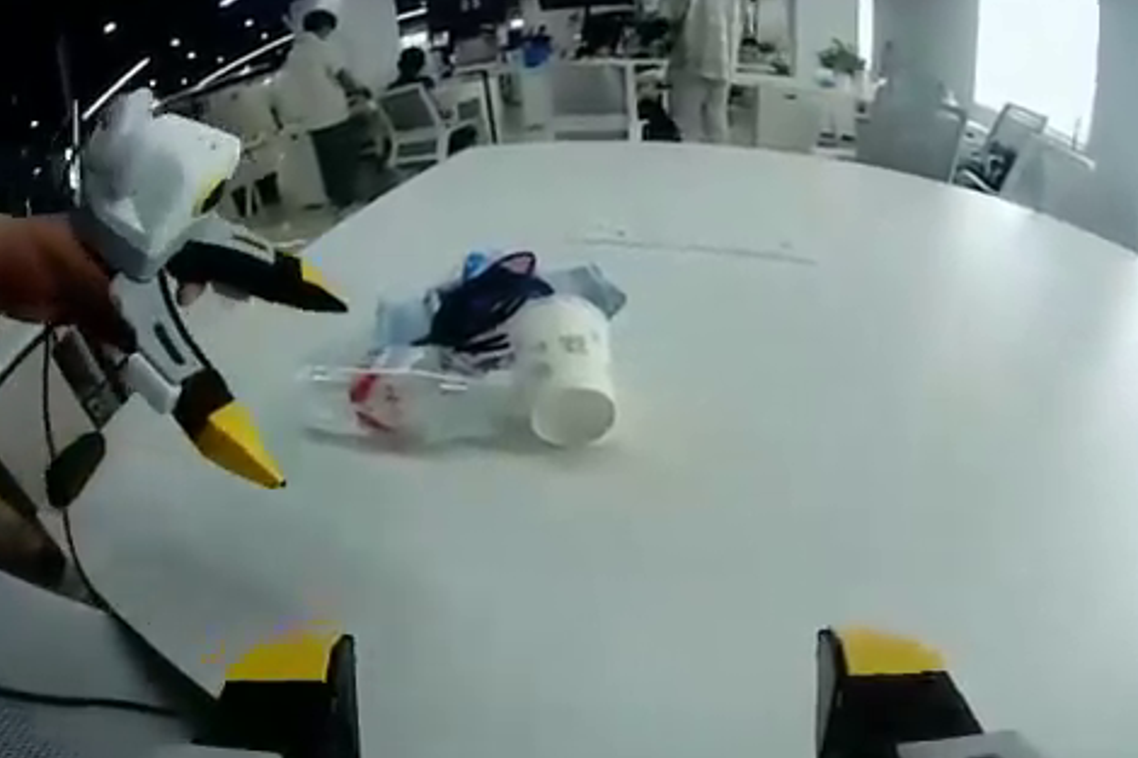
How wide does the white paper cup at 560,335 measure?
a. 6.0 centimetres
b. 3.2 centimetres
a. 6.0 centimetres
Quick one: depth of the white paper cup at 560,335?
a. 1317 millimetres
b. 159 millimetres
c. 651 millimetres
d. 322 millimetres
d. 322 millimetres
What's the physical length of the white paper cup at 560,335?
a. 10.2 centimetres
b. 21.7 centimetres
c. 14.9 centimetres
a. 10.2 centimetres
